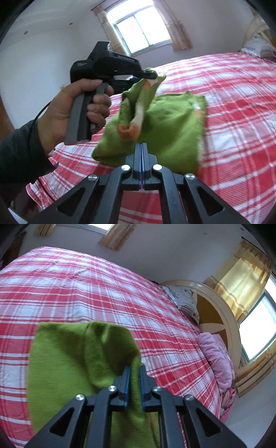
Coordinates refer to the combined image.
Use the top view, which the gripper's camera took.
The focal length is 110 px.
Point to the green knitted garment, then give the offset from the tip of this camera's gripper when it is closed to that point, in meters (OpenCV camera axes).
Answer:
[172,124], offset (0.063, -0.026, 0.063)

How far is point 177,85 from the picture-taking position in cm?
40.7

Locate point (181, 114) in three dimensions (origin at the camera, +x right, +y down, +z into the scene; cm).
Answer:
(8.8, -0.7, 20.9)

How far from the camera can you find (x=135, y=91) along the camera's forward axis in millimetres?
184

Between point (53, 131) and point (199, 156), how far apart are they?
0.691ft

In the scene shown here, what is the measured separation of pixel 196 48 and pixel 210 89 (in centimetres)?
186.0

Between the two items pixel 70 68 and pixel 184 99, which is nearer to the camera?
pixel 184 99

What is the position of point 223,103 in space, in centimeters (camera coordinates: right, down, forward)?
(21.7, -4.0, 20.6)

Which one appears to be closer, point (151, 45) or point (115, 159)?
point (115, 159)

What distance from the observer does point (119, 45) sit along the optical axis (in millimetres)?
1782

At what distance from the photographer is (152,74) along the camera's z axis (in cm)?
19.7

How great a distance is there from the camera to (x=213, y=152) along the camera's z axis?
0.421 ft

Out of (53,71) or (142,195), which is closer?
(142,195)

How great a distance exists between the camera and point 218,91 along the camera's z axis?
0.812 feet

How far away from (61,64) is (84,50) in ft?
2.751

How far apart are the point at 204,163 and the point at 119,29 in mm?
2636

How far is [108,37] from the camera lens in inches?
67.49

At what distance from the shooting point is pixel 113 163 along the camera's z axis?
0.183 metres
